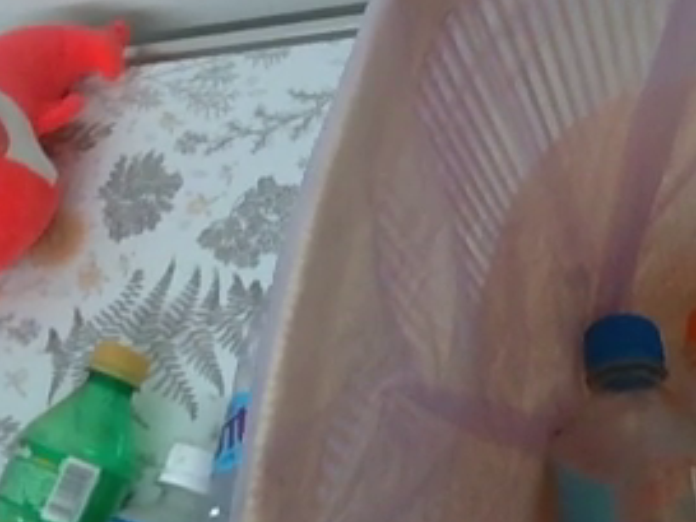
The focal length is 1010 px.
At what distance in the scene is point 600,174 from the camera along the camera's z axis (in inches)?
12.85

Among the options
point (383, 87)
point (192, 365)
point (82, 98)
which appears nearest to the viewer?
point (383, 87)

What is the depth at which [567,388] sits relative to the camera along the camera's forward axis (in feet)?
1.264

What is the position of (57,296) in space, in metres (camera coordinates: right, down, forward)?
(-0.177, 0.021, 0.615)

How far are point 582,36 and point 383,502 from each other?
0.441ft

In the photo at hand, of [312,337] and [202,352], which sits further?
[202,352]

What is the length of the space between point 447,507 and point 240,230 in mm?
339

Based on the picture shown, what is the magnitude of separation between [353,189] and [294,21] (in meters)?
0.497

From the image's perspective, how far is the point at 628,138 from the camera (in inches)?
12.43

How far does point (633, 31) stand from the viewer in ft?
0.899

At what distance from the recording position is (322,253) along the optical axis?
0.211 metres

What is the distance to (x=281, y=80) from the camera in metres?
0.628

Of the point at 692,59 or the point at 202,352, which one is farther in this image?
the point at 202,352

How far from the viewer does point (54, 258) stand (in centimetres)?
62.9

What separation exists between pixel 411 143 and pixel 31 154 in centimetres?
41.6

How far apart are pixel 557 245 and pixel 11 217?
360 millimetres

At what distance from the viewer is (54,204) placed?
0.608 meters

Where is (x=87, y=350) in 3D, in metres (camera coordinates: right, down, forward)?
(-0.152, 0.052, 0.592)

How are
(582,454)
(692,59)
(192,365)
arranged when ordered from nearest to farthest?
(692,59), (582,454), (192,365)

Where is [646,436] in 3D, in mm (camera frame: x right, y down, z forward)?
(110, 65, 373)

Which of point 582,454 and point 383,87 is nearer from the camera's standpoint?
point 383,87

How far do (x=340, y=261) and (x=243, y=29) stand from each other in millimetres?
526

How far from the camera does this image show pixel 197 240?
59.8 cm
